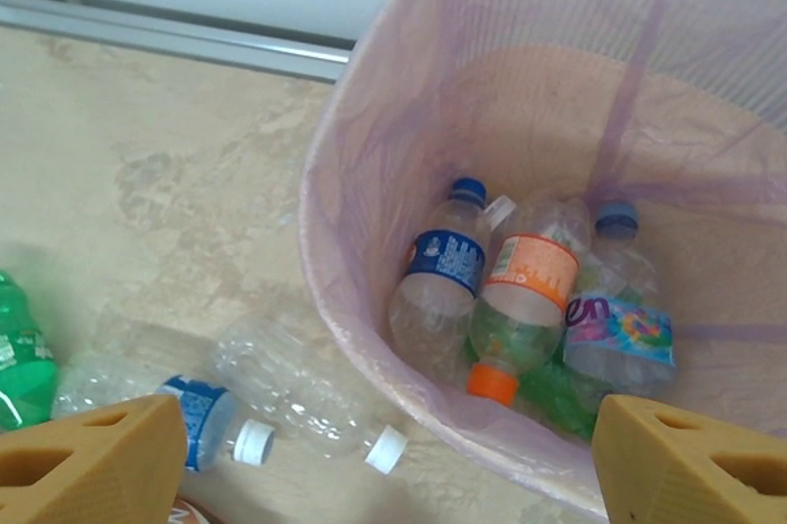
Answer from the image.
Q: If the green bottle at (11,367) were turned to face the orange cap at (491,383), would it be facing to the right or left in the photo?
(1) right (2) left
A: (1)
Q: Suppose a hand passes sideways just in front of the lens, blocking the white cap at (390,446) later than the green bottle at (11,367). From which side, left or right, did it enter?
(1) left (2) right
A: (1)
